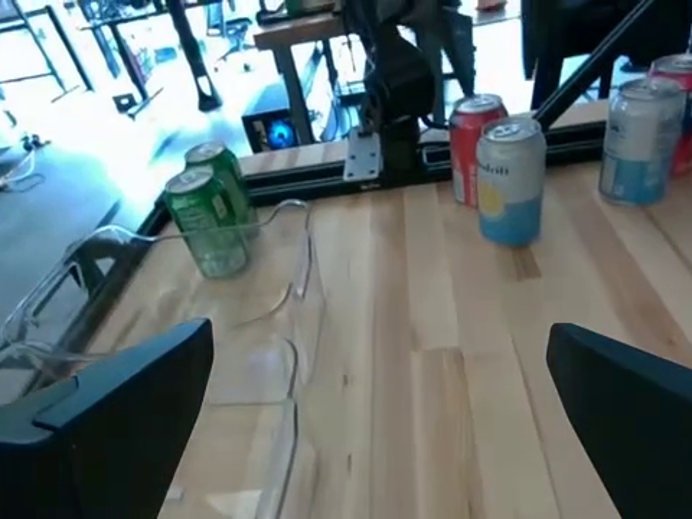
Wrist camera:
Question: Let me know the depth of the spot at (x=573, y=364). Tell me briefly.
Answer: Seen from the camera, the spot at (x=573, y=364) lies at a depth of 9.8 cm.

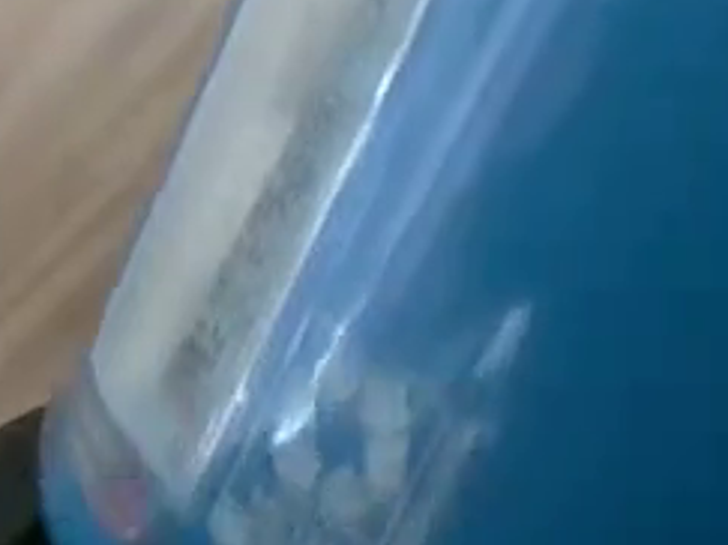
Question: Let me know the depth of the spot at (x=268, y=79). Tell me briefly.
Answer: Seen from the camera, the spot at (x=268, y=79) lies at a depth of 6.8 cm.

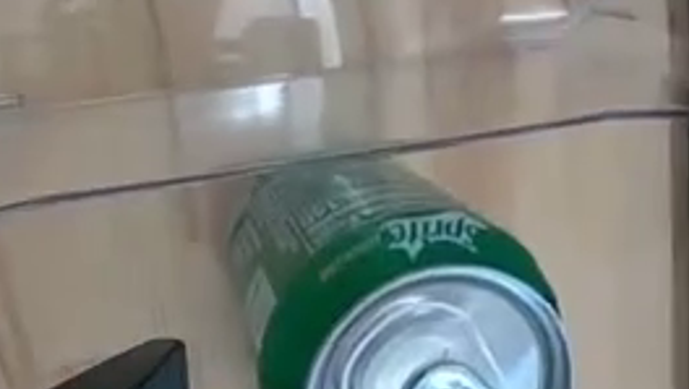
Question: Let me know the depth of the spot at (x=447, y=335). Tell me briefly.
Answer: Seen from the camera, the spot at (x=447, y=335) lies at a depth of 15.2 cm.

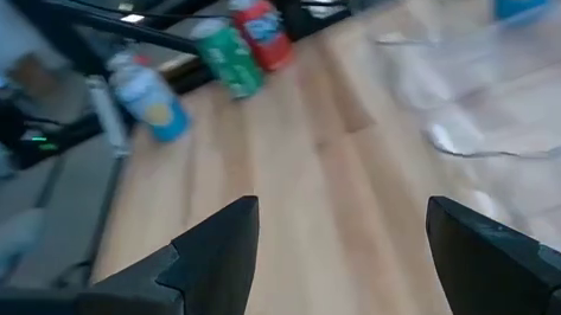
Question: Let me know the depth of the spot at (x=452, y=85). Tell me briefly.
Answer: Seen from the camera, the spot at (x=452, y=85) lies at a depth of 44.9 cm.

